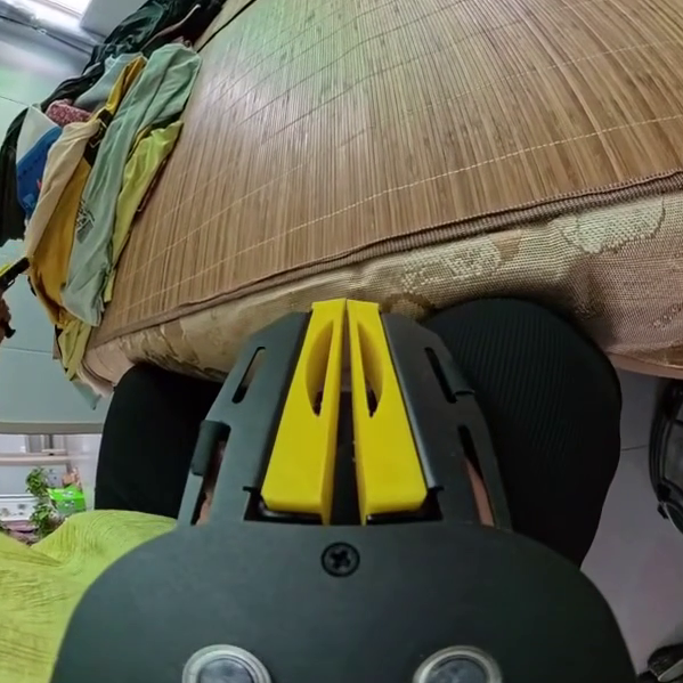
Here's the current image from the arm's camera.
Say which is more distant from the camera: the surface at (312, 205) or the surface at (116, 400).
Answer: Looks like the surface at (116, 400).
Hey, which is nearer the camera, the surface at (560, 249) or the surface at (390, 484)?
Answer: I'd say the surface at (390, 484).
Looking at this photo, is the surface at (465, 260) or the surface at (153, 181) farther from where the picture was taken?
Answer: The surface at (153, 181), it's more distant.
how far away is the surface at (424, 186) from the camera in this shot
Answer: It's about 6.8 inches away.
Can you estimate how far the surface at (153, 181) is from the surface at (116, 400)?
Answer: Around 15.1 inches, point to point.
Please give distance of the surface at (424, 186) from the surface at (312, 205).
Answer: Just about 3.5 inches.
